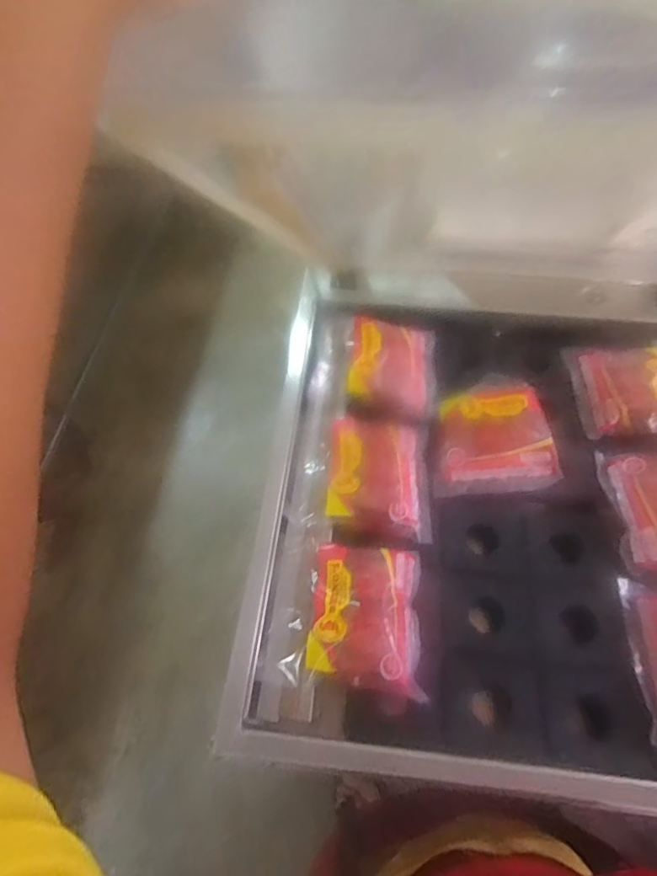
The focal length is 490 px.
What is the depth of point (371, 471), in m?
0.547
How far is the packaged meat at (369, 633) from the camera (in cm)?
49.6
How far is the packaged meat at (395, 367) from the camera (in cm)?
63.2
